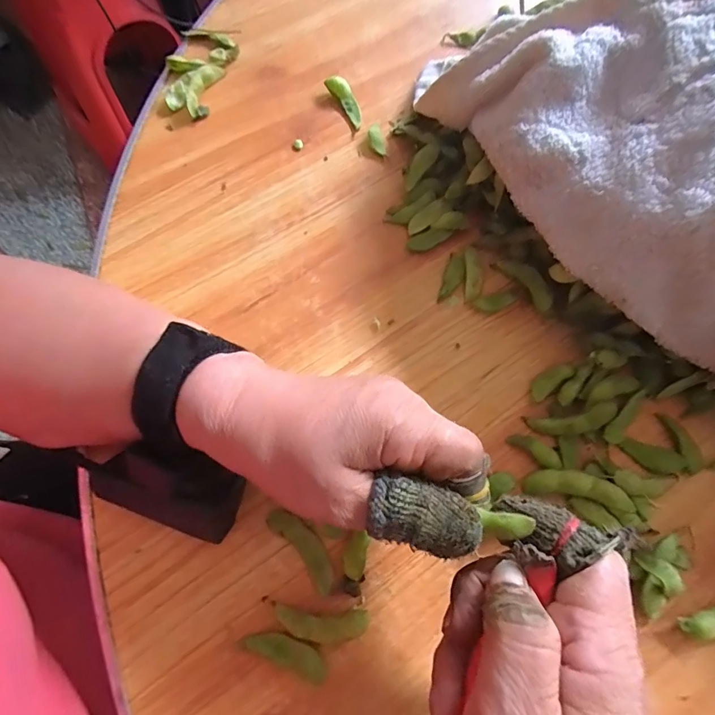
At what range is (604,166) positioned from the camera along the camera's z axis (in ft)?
0.709

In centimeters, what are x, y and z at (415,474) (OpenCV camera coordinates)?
(2.5, 5.0, 18.0)

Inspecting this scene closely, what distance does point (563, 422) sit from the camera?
0.810 ft

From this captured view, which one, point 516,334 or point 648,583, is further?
point 516,334

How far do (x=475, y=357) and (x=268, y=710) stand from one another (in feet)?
0.724

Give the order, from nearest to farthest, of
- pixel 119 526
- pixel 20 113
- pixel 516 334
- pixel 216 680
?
pixel 216 680 < pixel 119 526 < pixel 516 334 < pixel 20 113

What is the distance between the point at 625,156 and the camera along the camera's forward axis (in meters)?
0.211

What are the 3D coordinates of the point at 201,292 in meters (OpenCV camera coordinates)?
(-0.103, -0.043, 0.281)

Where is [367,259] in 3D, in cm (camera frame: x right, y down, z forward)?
(0.7, -6.7, 29.1)

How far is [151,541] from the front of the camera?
0.766 ft

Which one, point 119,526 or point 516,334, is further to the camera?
point 516,334

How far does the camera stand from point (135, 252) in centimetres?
29.1

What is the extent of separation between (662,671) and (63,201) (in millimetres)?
1561

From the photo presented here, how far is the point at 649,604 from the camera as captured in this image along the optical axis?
0.729 feet

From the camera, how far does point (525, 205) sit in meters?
0.243

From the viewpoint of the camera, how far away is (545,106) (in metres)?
0.231

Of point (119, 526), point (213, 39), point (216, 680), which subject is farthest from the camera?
point (213, 39)

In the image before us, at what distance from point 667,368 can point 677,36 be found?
0.176m

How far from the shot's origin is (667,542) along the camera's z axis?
228 mm

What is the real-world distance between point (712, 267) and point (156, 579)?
31.9 cm

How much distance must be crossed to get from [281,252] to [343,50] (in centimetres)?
20.0

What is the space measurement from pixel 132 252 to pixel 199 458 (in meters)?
0.168

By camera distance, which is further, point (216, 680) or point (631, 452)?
point (631, 452)
